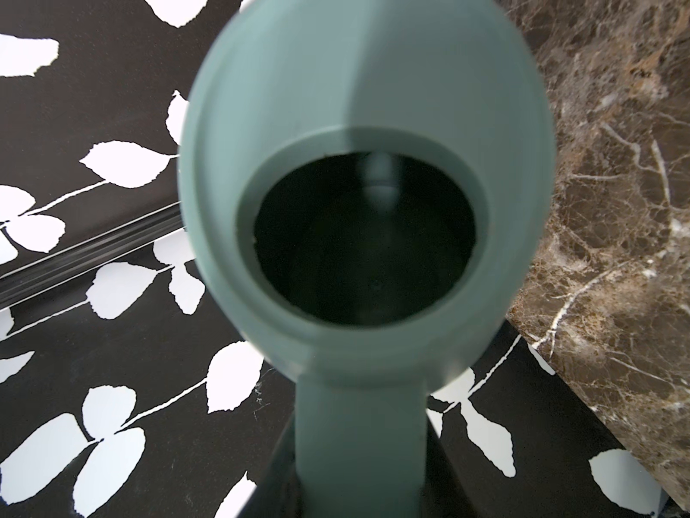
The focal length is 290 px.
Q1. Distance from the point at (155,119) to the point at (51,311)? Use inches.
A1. My estimate is 12.6 in.

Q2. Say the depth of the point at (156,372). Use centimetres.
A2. Depth: 42.8 cm.

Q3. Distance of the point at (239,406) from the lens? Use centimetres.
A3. 40.2 cm.

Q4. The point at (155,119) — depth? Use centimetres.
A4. Maybe 44.4 cm.

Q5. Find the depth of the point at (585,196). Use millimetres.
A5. 236 mm from the camera.

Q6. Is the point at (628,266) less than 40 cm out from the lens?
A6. Yes.

